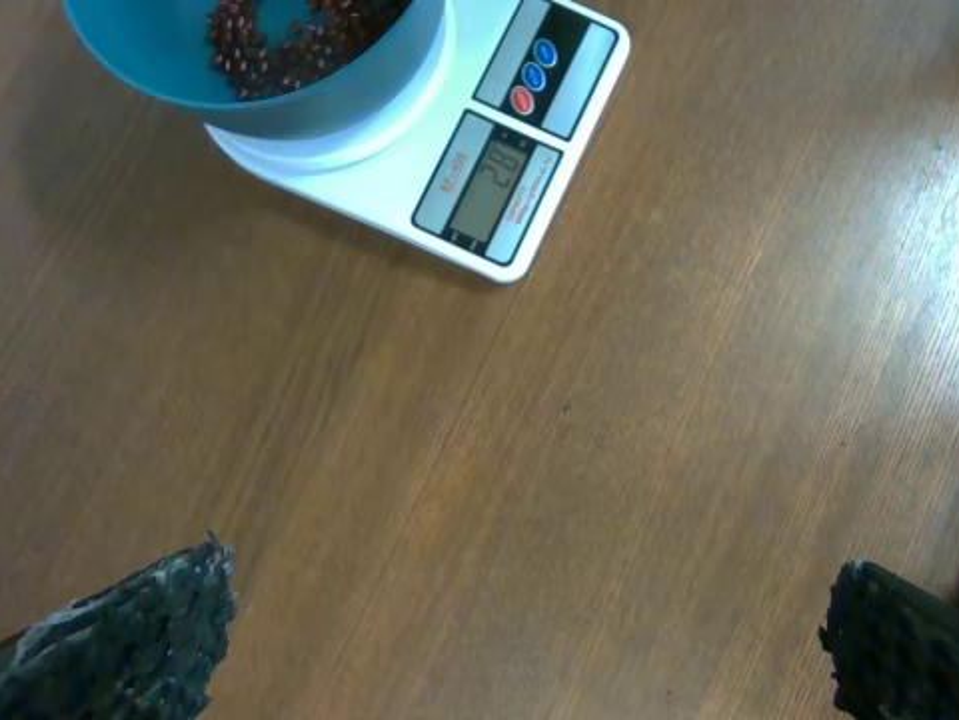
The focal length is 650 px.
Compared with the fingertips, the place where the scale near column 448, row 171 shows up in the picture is higher.
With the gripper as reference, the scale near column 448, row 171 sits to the left.
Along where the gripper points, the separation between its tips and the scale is 26.9 cm.
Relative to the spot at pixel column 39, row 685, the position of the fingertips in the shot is higher.
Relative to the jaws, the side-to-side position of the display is 2.6 cm to the left.
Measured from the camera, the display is 33.0 cm away.
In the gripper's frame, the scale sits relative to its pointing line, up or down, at 1.4 cm up.
